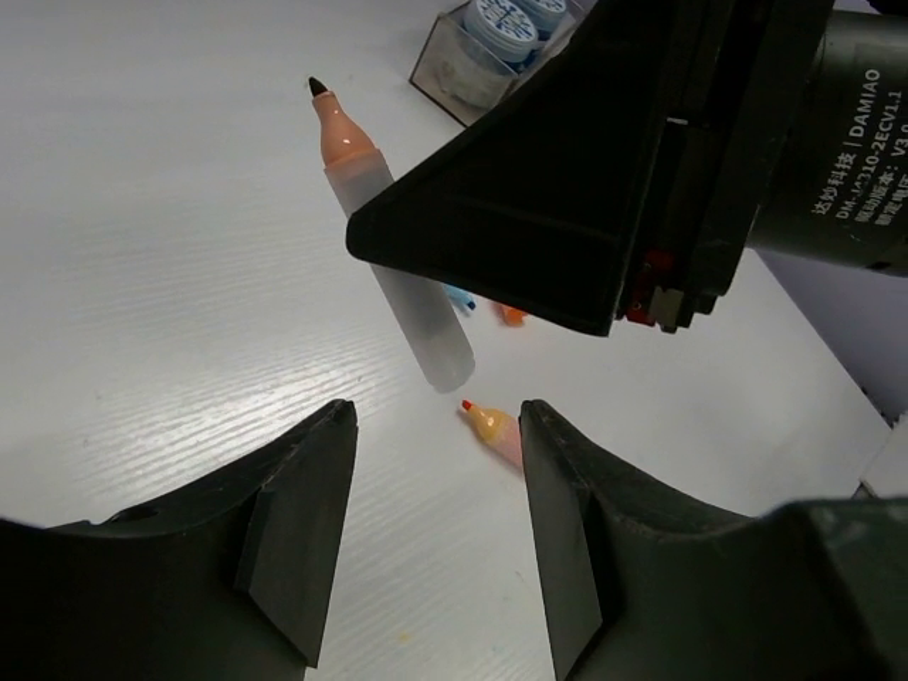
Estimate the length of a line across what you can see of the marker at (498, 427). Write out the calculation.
Real size ~ 2.3 cm
Edges: (485, 444), (508, 415)
Apparent size = sqrt((508 - 485)**2 + (444 - 415)**2) = 37 px
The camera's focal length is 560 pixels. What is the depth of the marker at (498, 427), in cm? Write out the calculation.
Depth = focal length * real size / apparent size = 560 * 2.3 / 37 = 34.8 cm
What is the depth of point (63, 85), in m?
0.320
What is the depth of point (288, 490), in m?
0.093
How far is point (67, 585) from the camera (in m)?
0.046
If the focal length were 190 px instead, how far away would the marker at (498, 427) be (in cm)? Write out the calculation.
Depth = focal length * real size / apparent size = 190 * 2.3 / 37 = 11.8 cm
